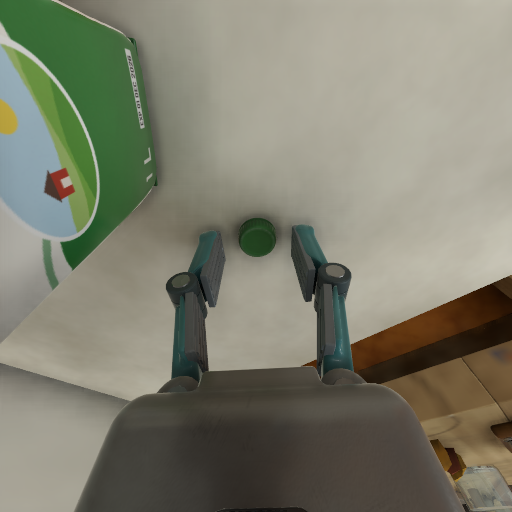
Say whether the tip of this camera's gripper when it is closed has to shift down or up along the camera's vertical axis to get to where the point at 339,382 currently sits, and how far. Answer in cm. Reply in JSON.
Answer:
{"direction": "down", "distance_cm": 3.6}

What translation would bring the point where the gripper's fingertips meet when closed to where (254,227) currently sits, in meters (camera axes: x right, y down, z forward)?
(-0.002, -0.018, 0.005)

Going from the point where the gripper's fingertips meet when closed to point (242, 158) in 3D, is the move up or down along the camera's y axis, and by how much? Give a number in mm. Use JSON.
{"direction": "up", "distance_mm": 56}

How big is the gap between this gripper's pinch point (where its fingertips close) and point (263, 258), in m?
0.03

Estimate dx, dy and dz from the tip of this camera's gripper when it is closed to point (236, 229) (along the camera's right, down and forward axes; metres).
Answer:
(-0.015, -0.018, 0.017)

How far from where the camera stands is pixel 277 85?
0.11 metres

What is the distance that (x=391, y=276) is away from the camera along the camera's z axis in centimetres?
18.4

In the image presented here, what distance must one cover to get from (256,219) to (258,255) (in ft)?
0.08

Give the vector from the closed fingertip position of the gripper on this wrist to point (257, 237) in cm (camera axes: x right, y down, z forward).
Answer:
(0.0, -1.2, 0.9)

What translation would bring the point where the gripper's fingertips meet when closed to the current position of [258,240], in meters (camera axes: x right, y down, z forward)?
(0.001, -0.010, 0.011)

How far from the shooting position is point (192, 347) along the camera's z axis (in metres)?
0.08

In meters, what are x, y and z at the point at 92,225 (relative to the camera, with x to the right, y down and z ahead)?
(-0.056, -0.010, 0.075)

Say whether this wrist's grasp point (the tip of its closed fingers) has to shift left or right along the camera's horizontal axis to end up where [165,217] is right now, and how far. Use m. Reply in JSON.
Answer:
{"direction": "left", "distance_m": 0.062}

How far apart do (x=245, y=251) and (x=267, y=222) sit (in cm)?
2.5

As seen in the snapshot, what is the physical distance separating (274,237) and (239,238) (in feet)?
0.08

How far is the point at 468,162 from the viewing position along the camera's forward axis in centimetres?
12.9

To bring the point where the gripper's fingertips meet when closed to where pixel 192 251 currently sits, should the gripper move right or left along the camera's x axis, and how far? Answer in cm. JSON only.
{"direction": "left", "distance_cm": 4.9}

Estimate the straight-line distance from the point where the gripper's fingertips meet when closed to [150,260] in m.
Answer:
0.09

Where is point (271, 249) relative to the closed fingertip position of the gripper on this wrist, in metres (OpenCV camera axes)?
(0.010, -0.004, 0.015)

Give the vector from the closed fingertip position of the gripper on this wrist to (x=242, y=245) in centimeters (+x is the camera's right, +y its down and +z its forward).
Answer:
(-1.0, -0.7, 1.2)
